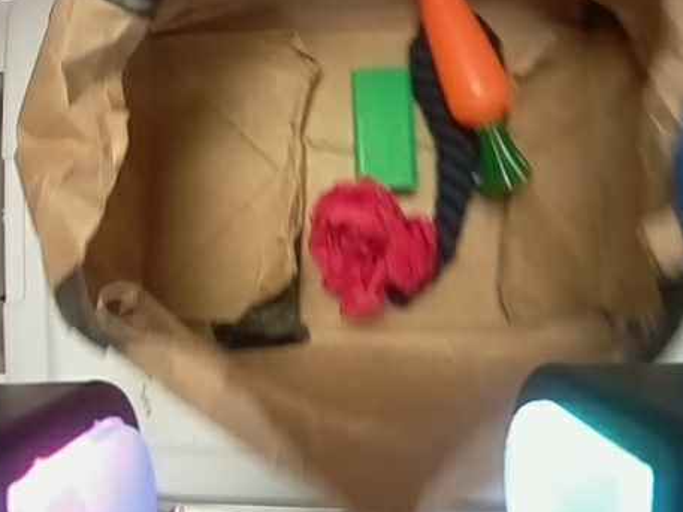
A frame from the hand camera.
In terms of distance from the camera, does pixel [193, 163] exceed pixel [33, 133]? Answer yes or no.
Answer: yes
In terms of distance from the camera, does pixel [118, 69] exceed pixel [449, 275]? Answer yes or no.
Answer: no
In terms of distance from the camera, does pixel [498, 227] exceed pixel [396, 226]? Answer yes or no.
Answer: yes
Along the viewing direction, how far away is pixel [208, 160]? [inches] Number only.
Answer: 10.2
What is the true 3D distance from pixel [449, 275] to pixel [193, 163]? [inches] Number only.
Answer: 5.8
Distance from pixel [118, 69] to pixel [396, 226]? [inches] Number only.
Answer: 5.1
